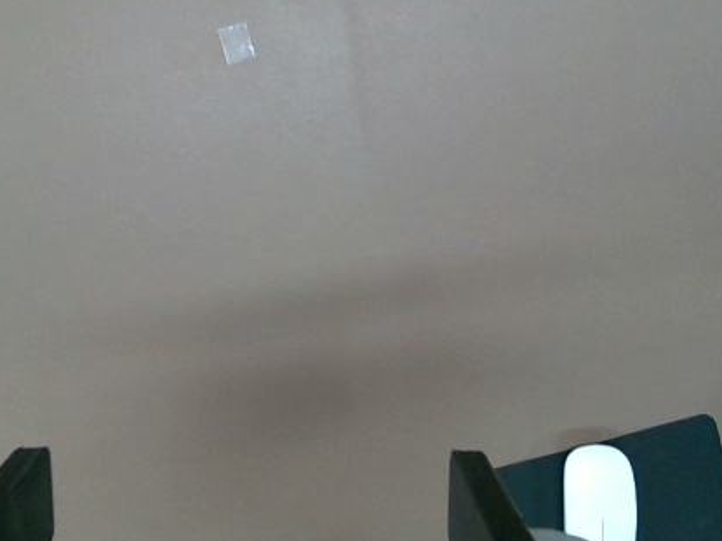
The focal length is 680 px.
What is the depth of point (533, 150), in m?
0.552
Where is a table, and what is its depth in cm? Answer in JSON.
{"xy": [133, 169], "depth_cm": 56.8}
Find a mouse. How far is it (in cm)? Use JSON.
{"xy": [602, 507], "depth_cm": 56.5}
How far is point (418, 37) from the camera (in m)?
0.546
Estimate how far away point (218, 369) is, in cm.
58.3
